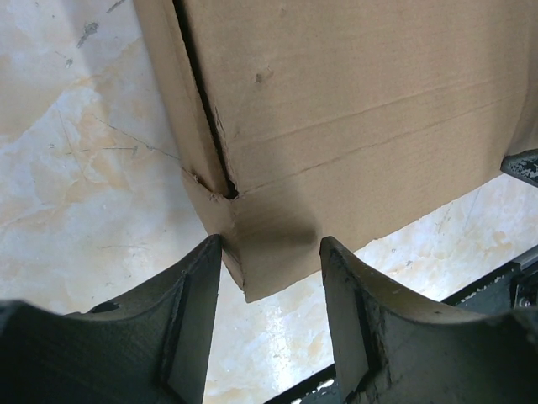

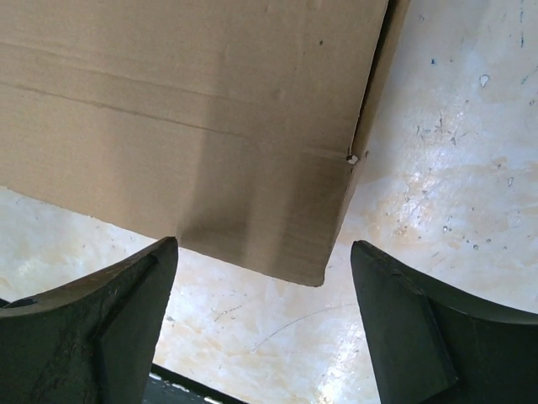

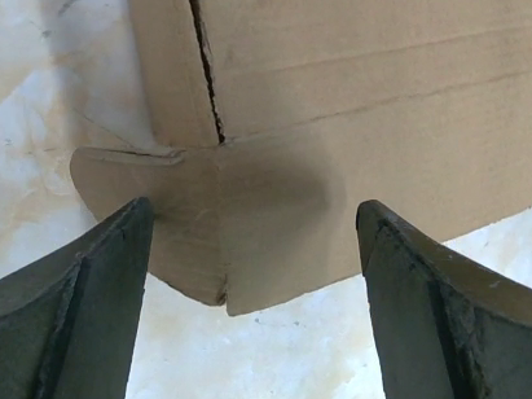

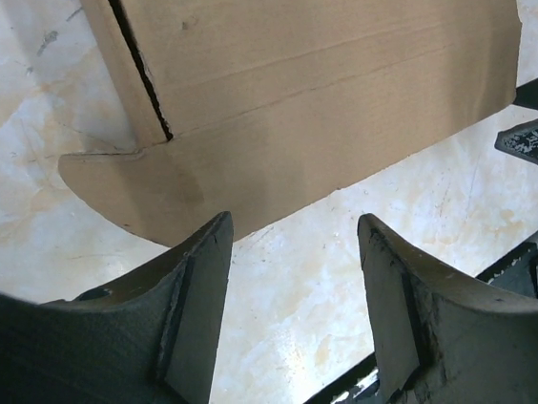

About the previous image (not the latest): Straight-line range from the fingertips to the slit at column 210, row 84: 42 mm.
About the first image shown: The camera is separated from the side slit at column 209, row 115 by 119 mm.
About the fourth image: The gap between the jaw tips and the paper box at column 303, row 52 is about 78 mm.
